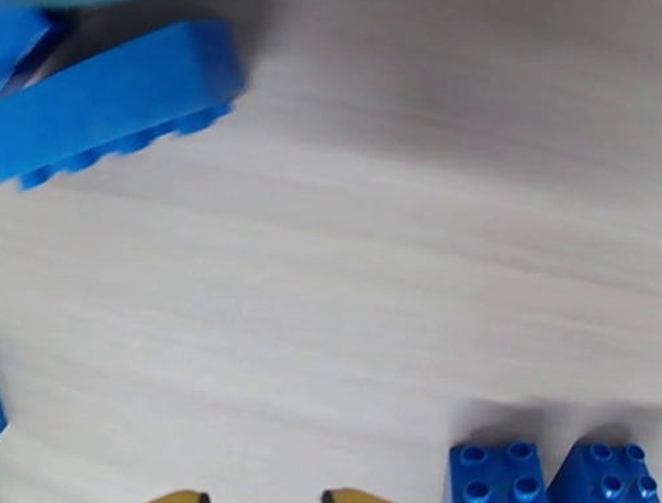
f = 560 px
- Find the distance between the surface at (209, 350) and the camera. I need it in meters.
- 0.168m
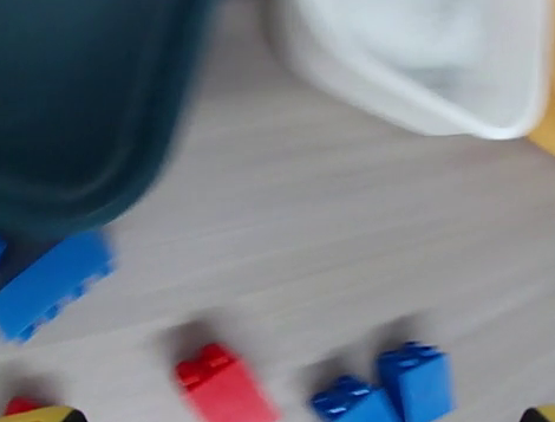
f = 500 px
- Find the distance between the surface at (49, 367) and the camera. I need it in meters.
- 0.211m
